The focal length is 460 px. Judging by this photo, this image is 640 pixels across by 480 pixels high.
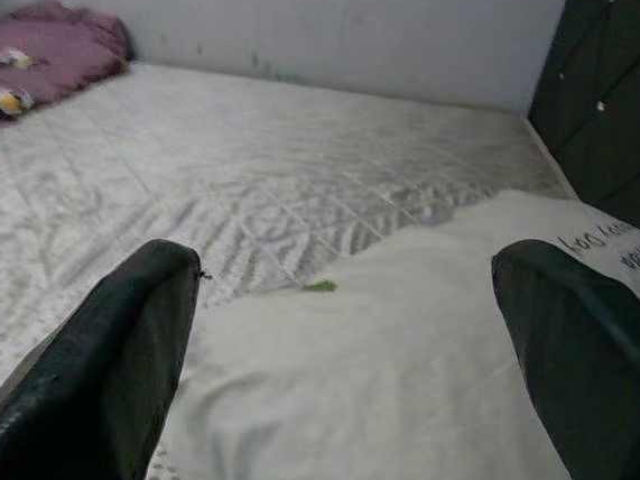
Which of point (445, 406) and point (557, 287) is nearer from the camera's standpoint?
point (557, 287)

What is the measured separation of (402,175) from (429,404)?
27.17 inches

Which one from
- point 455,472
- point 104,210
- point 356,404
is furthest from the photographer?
point 104,210

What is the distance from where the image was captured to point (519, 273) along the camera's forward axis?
95mm

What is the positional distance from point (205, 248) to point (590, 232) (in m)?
0.502

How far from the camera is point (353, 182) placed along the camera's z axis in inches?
35.68

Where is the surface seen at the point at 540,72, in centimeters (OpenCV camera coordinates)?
(62.1, -47.1, 128.4)

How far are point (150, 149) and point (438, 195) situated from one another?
0.596 meters

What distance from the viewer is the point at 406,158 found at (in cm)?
101.9

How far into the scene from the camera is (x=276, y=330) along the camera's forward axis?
1.253ft

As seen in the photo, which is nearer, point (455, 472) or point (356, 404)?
point (455, 472)

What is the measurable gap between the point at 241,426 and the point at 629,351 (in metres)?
0.318

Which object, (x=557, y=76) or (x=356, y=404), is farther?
(x=557, y=76)

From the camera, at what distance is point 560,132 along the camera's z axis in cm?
107.1

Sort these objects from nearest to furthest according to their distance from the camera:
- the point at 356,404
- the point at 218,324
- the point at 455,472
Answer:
the point at 455,472 < the point at 356,404 < the point at 218,324

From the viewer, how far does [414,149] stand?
1064 mm

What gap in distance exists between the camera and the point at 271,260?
681mm

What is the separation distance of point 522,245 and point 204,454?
0.349 metres

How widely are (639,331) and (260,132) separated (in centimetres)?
105.7

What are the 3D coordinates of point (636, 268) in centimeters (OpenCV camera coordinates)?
(31.4, 2.8, 45.9)

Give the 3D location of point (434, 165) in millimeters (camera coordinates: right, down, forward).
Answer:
(250, -163, 1003)

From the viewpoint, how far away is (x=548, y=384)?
85 millimetres

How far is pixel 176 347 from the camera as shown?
9.0cm
